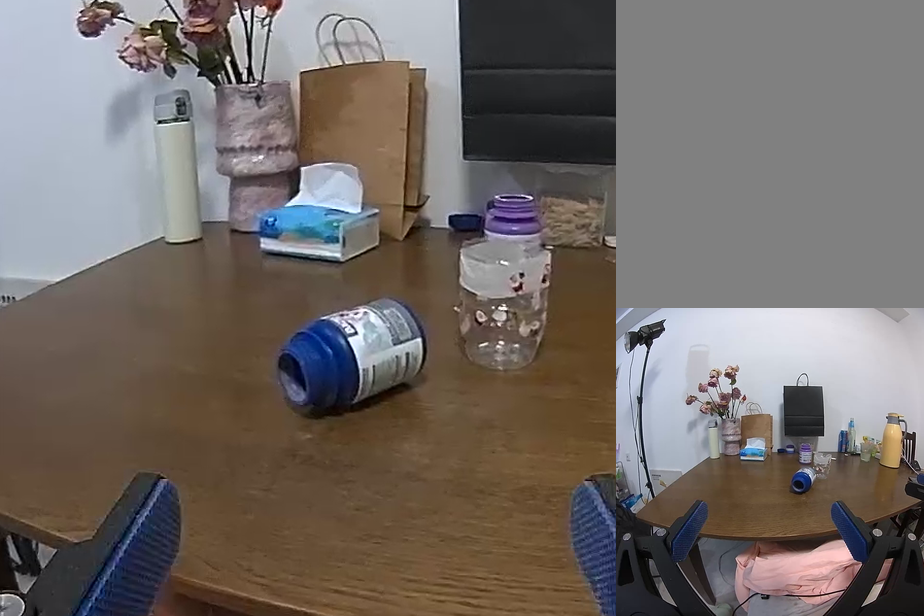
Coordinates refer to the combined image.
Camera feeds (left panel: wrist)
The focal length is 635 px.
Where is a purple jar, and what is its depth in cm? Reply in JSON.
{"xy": [513, 217], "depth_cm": 65.9}
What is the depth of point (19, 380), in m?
0.496
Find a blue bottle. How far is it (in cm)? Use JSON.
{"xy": [350, 353], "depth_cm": 41.9}
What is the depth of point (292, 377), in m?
0.436
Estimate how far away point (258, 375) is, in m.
0.503
